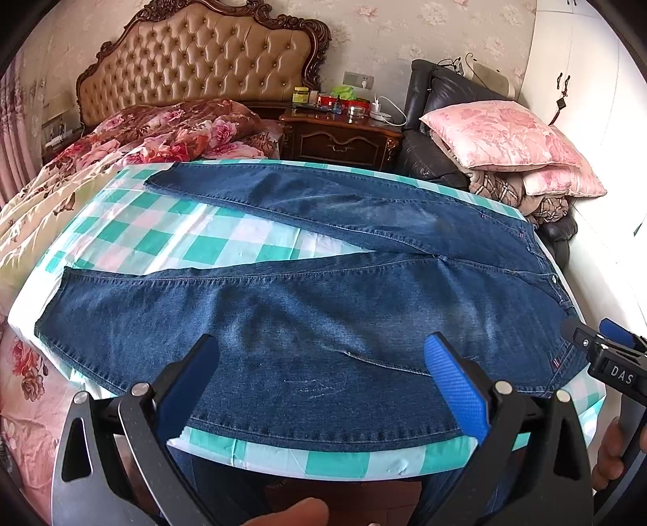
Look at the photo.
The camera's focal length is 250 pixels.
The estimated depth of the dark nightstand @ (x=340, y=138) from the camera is 41.4 inches.
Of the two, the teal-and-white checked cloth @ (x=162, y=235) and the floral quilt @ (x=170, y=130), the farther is the floral quilt.
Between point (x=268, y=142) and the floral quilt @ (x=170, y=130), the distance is 19.0 inches.
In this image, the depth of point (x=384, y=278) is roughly 13.0 inches.
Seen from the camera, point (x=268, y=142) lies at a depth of 41.4 inches.
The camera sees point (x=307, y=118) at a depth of 39.3 inches.
